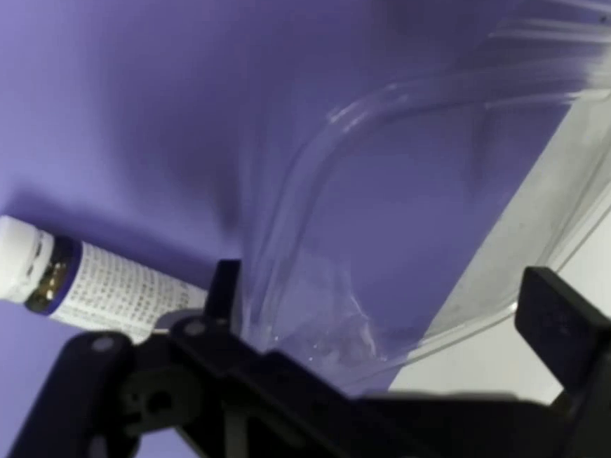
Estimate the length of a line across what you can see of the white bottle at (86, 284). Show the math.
Actual size ≈ 2.3 cm
Endpoints: (73, 325), (99, 248)
Size in the image = √((99 - 73)² + (325 - 248)²) = 81 px
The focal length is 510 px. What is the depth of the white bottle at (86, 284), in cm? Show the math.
Distance from the camera = focal length · actual size / size in the image = 510 · 2.3 / 81 = 14.5 cm
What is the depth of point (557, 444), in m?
0.076
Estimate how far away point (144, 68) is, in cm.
14.1
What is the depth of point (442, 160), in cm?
19.9
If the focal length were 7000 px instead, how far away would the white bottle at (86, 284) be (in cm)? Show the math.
Distance from the camera = focal length · actual size / size in the image = 7000 · 2.3 / 81 = 198.8 cm
